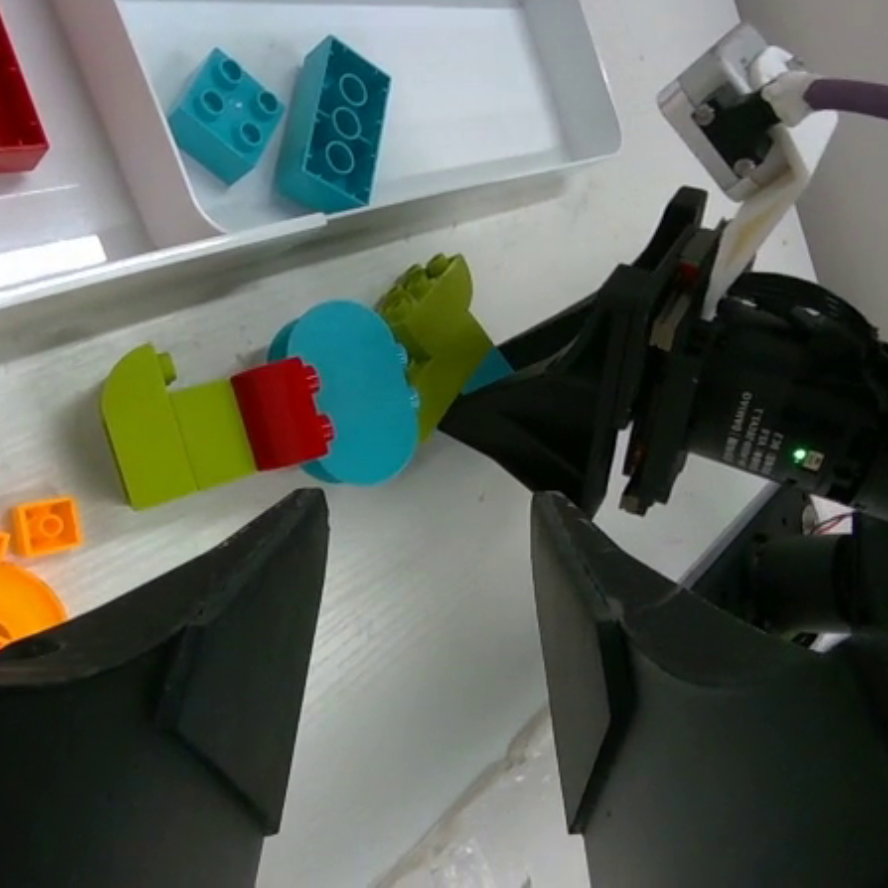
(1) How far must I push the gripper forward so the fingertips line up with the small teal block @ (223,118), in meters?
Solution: Roughly 0.172 meters.
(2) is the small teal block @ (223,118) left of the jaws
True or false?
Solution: True
